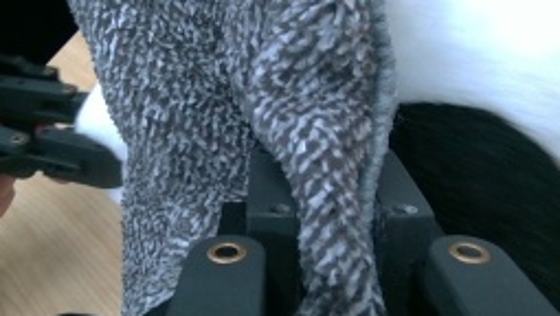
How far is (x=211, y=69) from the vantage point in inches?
3.95

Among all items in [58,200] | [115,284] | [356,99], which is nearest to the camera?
[356,99]

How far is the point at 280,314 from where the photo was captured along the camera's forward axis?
76mm

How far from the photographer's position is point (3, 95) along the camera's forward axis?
0.242 m

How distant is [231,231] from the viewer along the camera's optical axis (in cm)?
8.3

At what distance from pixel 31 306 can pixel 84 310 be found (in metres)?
0.052

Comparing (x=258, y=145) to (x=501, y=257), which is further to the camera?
(x=258, y=145)

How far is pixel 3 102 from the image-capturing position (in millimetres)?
244

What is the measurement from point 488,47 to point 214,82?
85mm

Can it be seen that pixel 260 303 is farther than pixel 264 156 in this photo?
No

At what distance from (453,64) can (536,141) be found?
0.106ft

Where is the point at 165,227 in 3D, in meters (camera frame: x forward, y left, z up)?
(0.115, 0.027, -0.017)

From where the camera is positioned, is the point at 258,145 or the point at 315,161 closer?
the point at 315,161

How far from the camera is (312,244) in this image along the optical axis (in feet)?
0.245

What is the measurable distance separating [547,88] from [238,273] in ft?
0.348

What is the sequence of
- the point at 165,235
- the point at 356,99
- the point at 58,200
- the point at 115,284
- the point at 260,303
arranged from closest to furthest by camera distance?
the point at 260,303
the point at 356,99
the point at 165,235
the point at 115,284
the point at 58,200

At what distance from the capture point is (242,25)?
3.50 inches

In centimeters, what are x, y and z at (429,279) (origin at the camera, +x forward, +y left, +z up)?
(7.1, -2.2, -1.8)

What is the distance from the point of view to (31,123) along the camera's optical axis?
0.256 meters

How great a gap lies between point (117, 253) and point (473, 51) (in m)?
0.263

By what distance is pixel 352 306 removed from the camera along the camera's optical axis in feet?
0.236

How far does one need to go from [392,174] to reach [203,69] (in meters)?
0.044

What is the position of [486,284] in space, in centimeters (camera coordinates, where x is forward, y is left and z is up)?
(6.4, -2.8, -1.7)
